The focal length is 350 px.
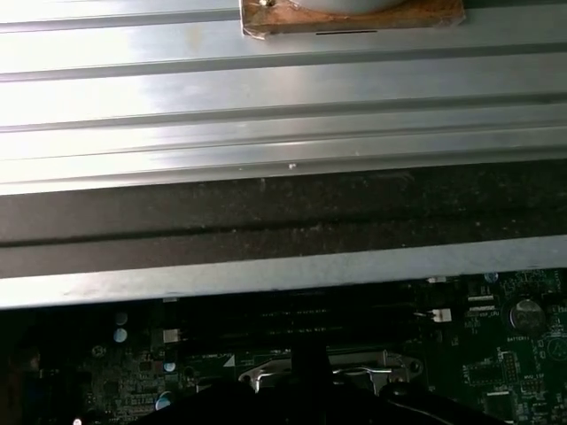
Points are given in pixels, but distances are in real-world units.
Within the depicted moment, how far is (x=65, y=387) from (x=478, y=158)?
29.5 centimetres

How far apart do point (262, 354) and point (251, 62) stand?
0.196 metres

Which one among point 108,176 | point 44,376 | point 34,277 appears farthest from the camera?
point 108,176

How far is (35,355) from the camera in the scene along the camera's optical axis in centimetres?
17.5

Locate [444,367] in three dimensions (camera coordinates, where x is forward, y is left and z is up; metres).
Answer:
(0.196, -0.091, -0.085)

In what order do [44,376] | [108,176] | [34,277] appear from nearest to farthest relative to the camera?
[34,277], [44,376], [108,176]

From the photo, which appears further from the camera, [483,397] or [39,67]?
[39,67]

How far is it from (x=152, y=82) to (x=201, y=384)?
0.659 ft

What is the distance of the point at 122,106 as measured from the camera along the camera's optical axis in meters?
0.244

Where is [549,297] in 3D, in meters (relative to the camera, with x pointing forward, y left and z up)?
(0.204, -0.156, -0.048)

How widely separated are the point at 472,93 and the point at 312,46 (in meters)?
0.120

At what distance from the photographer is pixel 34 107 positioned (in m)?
0.242

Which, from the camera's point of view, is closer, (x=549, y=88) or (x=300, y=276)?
(x=300, y=276)

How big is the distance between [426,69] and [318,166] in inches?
4.24

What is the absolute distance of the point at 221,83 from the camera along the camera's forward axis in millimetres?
247

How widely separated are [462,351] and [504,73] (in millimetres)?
198

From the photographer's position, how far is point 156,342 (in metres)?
0.196

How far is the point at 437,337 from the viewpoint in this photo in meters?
0.199

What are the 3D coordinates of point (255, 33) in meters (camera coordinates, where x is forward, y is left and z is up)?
(0.248, 0.020, 0.131)

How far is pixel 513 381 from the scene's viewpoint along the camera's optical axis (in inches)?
7.71

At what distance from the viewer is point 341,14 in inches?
9.74

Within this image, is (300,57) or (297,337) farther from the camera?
(300,57)

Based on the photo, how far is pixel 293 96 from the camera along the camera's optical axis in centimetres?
24.7
